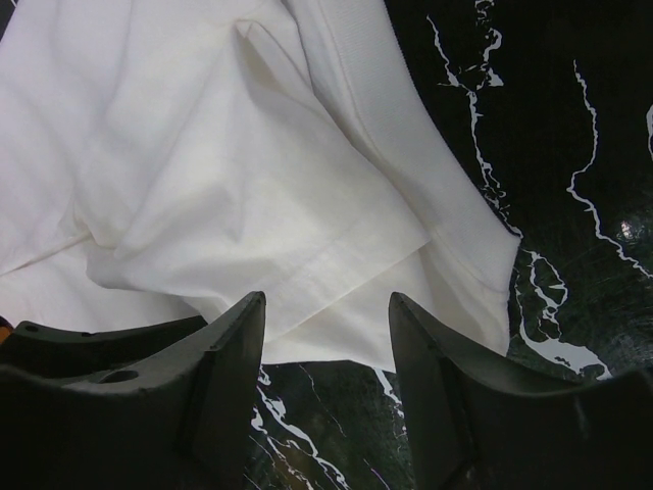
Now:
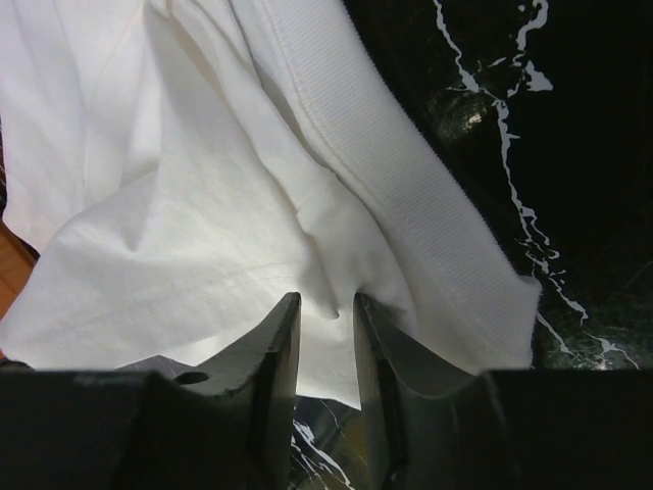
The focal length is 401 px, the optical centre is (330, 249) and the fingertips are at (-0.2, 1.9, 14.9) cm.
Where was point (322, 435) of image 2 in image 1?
[296, 407]
